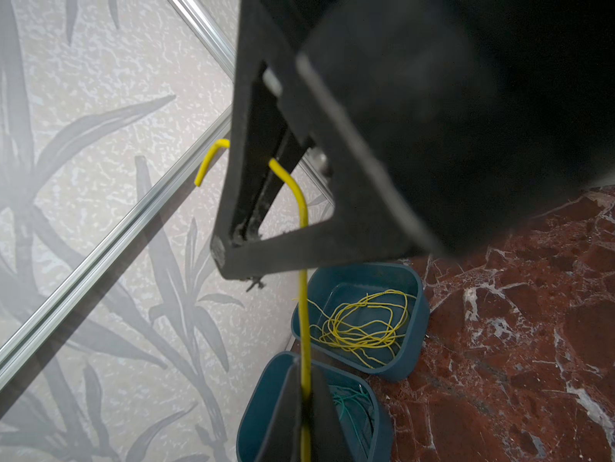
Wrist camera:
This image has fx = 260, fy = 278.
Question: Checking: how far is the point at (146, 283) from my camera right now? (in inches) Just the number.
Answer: 17.3

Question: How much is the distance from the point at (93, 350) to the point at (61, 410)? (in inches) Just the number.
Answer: 2.9

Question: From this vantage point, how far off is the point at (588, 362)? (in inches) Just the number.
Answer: 10.8

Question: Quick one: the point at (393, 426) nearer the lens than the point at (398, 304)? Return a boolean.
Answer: True

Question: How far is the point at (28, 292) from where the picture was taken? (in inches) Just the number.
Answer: 13.7

